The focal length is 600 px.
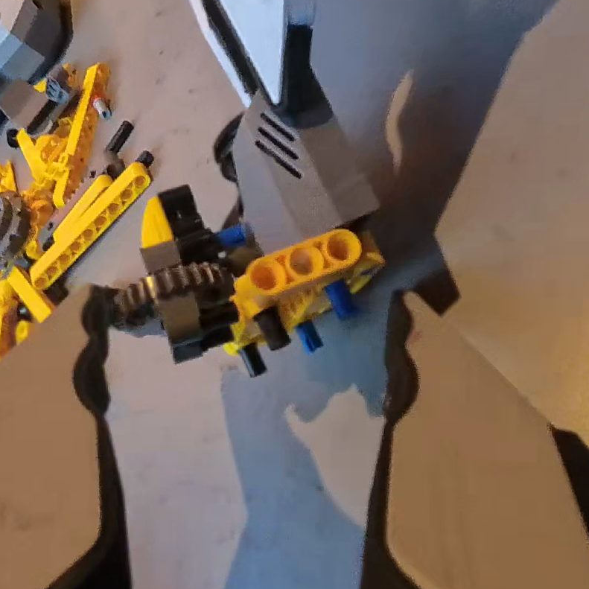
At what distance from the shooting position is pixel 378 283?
0.163 meters

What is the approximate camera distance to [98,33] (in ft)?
1.018

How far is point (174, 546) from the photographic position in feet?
0.570

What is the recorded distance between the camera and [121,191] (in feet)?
0.781

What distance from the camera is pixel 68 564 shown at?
0.215 ft

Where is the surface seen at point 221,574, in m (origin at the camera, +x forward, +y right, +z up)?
(0.160, -0.021, -0.079)

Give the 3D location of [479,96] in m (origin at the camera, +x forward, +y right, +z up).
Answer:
(0.164, 0.046, 0.050)

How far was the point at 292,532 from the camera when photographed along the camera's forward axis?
15.3 cm

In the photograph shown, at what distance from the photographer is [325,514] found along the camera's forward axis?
149 mm

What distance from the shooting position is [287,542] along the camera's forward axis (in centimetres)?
15.3

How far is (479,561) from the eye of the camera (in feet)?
0.230

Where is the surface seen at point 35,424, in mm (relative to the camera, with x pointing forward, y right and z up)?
(87, -40, -20)
